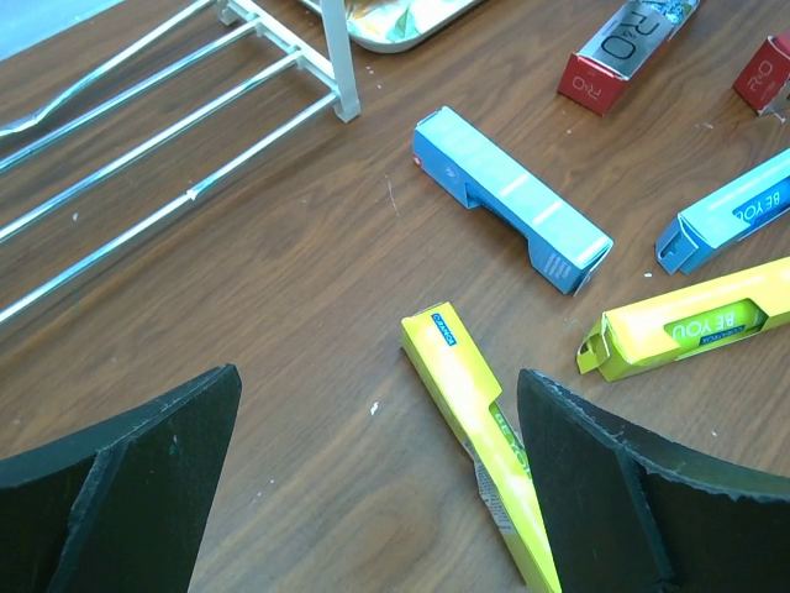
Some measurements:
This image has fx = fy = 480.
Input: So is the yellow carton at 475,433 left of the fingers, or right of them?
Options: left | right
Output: right
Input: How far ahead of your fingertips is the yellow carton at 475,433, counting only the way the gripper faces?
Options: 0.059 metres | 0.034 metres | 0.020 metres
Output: 0.034 metres
